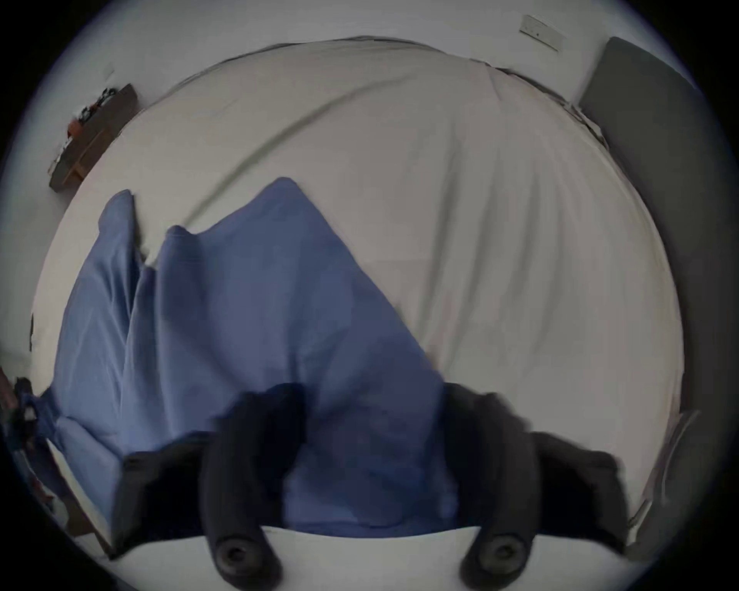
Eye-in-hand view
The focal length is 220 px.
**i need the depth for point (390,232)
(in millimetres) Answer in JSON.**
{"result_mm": 127}

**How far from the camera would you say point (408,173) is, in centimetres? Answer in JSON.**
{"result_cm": 14.4}

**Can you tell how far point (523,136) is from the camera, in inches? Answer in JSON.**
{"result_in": 7.3}

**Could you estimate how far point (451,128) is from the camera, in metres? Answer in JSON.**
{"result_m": 0.171}

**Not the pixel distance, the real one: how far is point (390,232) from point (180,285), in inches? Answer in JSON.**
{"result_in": 5.5}

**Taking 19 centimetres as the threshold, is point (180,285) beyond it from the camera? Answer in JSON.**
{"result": false}

